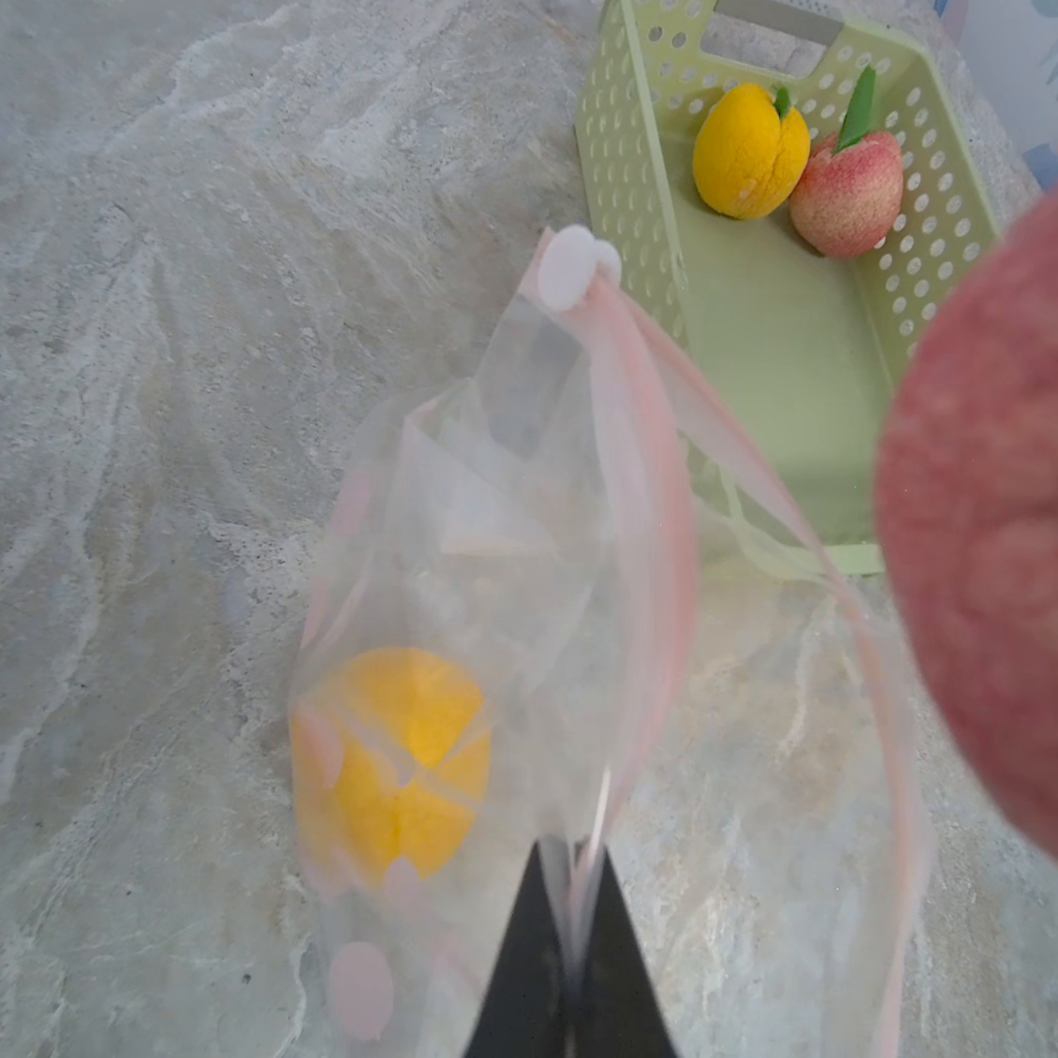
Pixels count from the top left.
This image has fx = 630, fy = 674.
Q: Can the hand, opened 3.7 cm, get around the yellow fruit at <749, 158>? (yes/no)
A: no
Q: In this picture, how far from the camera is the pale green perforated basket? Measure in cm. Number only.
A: 38.4
